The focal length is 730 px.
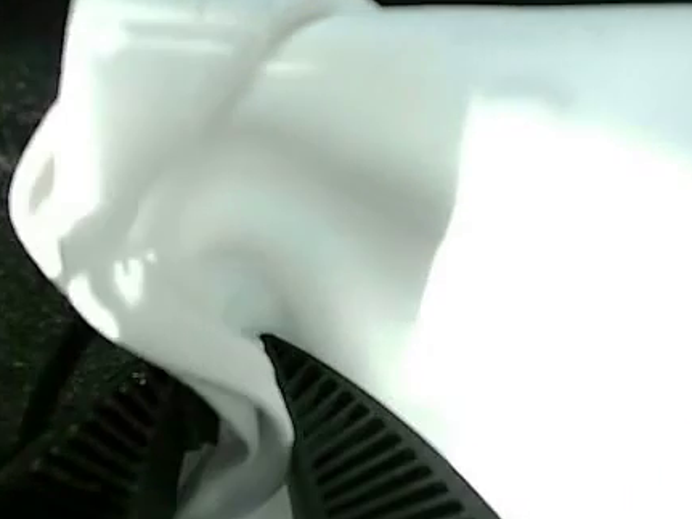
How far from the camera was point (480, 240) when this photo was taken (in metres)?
0.154

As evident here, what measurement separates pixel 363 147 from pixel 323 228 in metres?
0.018

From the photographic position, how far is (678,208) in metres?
0.156

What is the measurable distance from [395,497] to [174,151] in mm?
76

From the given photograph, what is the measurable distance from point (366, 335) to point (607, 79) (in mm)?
69

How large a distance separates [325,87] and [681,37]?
0.070 m

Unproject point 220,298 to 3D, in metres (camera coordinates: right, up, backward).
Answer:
(-0.025, -0.008, -0.146)

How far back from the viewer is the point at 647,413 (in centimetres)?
16.7

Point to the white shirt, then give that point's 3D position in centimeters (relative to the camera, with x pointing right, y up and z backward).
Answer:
[501,203], at (3.1, 1.1, -15.2)

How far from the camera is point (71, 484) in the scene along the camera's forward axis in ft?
0.299

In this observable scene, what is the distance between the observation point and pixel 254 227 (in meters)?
0.145

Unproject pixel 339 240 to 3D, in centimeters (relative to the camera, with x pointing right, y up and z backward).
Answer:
(-0.1, 0.4, -14.9)

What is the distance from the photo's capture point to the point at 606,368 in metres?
0.164

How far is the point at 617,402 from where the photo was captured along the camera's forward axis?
0.166 m

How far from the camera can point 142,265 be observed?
5.52 inches
